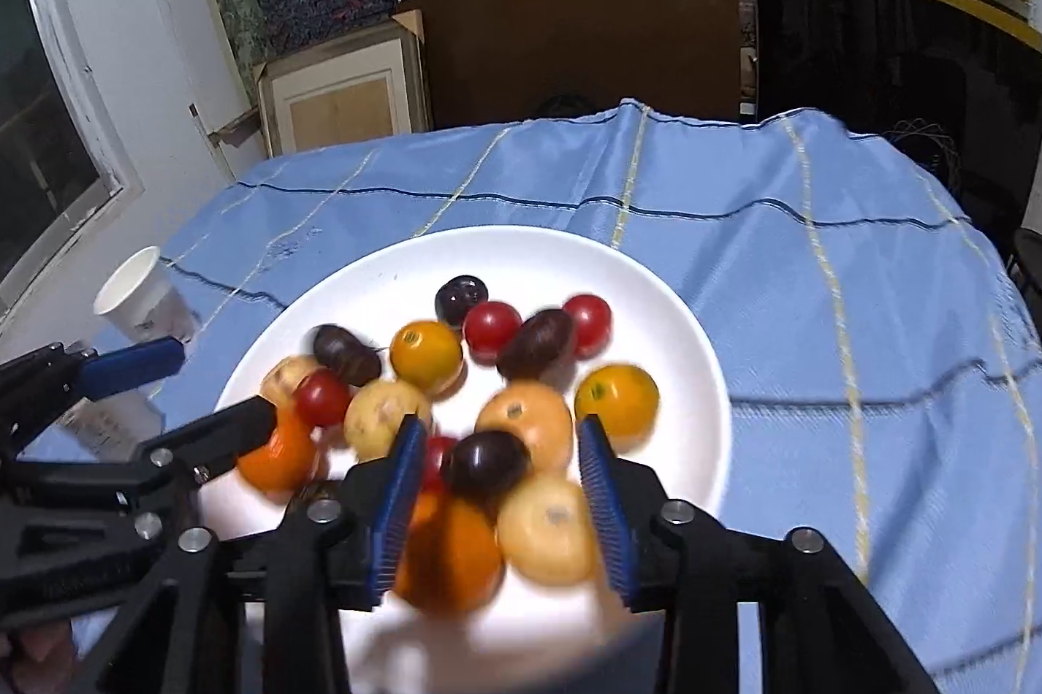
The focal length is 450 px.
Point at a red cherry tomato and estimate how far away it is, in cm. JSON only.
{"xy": [592, 311], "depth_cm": 22.0}
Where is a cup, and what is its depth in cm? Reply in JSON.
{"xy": [137, 298], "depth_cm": 24.8}
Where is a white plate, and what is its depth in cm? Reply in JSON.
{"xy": [409, 660], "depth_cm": 12.9}
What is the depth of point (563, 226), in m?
0.329
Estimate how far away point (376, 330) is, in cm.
27.2
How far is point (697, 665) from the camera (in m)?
0.039
